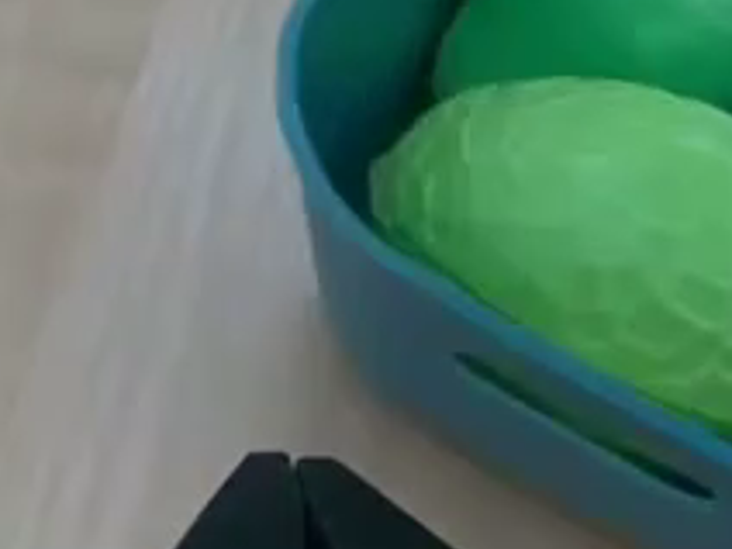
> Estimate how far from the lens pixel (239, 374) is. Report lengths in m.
0.175 m
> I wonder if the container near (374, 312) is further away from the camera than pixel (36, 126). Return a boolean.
false
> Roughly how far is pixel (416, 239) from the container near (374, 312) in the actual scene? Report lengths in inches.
0.4 in
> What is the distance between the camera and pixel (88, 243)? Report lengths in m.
0.182 m
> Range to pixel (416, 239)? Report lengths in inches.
5.7 in
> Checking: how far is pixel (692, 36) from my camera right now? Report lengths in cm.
16.4 cm
